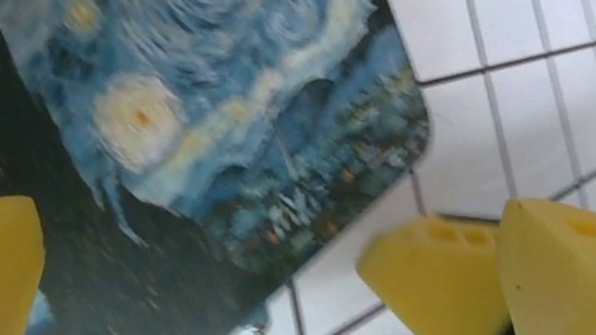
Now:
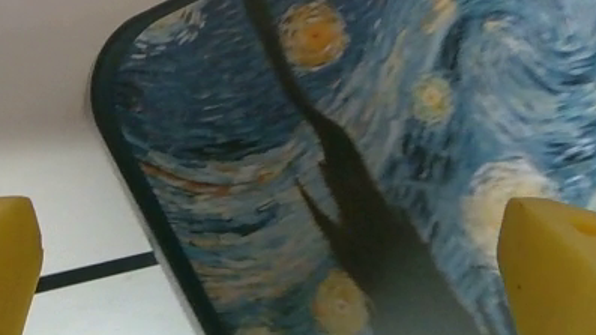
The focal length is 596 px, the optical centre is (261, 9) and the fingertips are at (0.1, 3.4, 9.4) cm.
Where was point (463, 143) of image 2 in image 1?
[104, 54]
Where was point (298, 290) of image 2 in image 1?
out of view
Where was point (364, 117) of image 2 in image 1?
[17, 17]
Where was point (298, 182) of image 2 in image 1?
out of view
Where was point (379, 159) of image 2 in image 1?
[25, 53]
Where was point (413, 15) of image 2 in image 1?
out of view
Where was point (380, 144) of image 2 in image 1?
[28, 40]
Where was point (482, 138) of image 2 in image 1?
[122, 54]
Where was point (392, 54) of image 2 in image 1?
out of view
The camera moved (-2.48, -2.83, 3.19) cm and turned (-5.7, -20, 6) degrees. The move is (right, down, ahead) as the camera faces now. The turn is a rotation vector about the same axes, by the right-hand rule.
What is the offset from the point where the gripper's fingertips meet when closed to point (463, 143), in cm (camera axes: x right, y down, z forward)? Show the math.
Same point in image 1: (104, 54)
Lens distortion: small
With the camera's turn undone = (104, 54) rotated by (5.7, 20, -6) degrees = (318, -1)
Disparity in x = 318 - 463 = -145 px
Pixels from centre = 318 - 261 = 57 px
Depth = (focal length * move right - pixels from centre * move ahead) / disparity = (596 * (-2.48) - 57 * 3.19) / (-145) = (-1478.08 - 181.83) / (-145) = -1659.91 / (-145) = 11.4 cm
Right of the camera = (x - centre x) * depth / focal length = (463 - 261) * 11.4 / 596 = 3.9 cm
Down from the camera = (y - centre y) * depth / focal length = (143 - 9) * 11.4 / 596 = 2.6 cm
From the fingertips = (right, down, depth) - fingertips = (3.9, 2.6, 11.4) - (0.1, 3.4, 9.4) = (3.8, -0.8, 2.0) cm
Is that point where the fingertips would close? no
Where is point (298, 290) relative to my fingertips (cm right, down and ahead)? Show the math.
Same point in image 1: out of view, so can't triangulate
Depth ~ 9.9 cm
Right of the camera = (x - centre x) * depth / focal length = (298 - 261) * 9.9 / 596 = 0.6 cm
Down from the camera = (y - centre y) * depth / focal length = (290 - 9) * 9.9 / 596 = 4.7 cm
From the fingertips = (right, down, depth) - fingertips = (0.6, 4.7, 9.9) - (0.1, 3.4, 9.4) = (0.5, 1.3, 0.5) cm
Is that point where the fingertips would close? maybe
